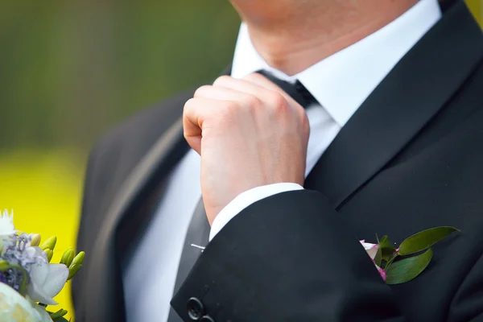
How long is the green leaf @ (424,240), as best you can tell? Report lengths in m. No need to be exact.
about 0.04 m
